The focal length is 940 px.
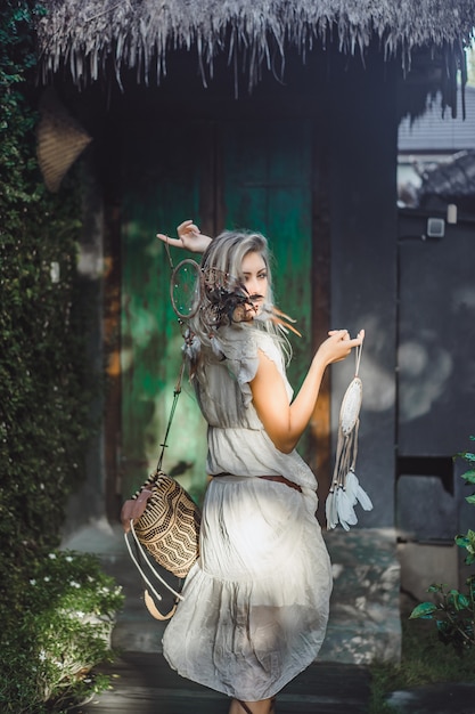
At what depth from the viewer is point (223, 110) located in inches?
235

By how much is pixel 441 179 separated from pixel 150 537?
724 centimetres

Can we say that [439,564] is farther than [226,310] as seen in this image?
Yes

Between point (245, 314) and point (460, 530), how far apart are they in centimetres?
339

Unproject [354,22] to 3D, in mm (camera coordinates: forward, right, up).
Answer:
(4617, 574, 1635)

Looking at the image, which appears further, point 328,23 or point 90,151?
point 90,151

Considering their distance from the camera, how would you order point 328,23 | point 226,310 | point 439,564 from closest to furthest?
point 226,310 < point 328,23 < point 439,564

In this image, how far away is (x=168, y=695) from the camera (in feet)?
13.5

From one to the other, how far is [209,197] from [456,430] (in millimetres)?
2114

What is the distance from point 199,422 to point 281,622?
3.17 meters

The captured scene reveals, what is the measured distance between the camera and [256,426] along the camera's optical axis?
2.92 metres

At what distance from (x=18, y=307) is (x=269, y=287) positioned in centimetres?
193

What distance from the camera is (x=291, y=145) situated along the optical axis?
5938mm

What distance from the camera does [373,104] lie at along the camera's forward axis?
5.80 meters

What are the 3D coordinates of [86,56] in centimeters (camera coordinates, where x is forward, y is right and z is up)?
(479, -77, 152)

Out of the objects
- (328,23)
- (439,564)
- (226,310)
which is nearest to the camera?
(226,310)

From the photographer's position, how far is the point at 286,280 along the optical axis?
5977 millimetres

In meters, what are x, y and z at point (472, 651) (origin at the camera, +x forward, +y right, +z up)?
(4.62, 1.15, -1.44)

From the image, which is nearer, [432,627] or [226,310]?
[226,310]

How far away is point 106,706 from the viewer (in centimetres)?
396

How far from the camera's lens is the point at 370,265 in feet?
18.9

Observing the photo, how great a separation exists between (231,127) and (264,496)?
359 centimetres

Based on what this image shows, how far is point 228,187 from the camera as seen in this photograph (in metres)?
5.98
